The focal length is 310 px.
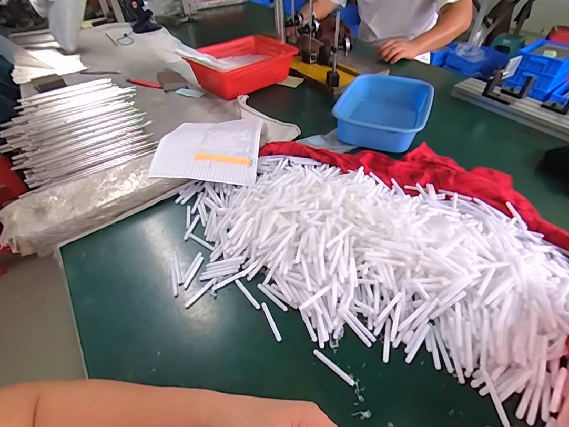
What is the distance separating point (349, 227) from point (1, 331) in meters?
1.614

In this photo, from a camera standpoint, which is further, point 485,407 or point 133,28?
point 133,28

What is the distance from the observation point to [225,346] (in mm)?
401

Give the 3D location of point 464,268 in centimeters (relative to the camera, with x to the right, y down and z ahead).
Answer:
(25.0, 7.7, 43.5)

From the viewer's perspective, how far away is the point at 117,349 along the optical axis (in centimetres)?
39.9

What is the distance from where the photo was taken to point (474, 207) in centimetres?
56.1

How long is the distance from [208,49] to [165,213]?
0.635 meters

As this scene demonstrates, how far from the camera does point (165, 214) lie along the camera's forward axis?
1.905ft

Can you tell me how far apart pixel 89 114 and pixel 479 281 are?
0.779 metres

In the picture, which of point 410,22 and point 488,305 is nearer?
point 488,305

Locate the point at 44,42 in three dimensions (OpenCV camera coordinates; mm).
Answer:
(-899, -641, 1172)

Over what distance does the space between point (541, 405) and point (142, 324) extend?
0.490m

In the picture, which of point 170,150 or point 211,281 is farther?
point 170,150

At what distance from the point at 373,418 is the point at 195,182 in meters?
0.483

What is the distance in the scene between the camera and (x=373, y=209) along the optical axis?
513 millimetres

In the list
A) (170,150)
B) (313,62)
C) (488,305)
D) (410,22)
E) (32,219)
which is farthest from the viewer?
(410,22)

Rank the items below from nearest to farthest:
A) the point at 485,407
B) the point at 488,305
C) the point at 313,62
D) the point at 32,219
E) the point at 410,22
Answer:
the point at 485,407, the point at 488,305, the point at 32,219, the point at 313,62, the point at 410,22

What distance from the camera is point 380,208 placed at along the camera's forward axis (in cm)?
50.9

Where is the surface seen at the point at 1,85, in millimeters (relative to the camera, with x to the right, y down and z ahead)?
(-862, -389, 952)

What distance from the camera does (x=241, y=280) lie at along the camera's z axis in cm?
47.2

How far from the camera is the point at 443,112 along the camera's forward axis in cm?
99.6

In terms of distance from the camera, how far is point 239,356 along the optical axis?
39.1cm

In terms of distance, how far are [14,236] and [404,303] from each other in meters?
0.592
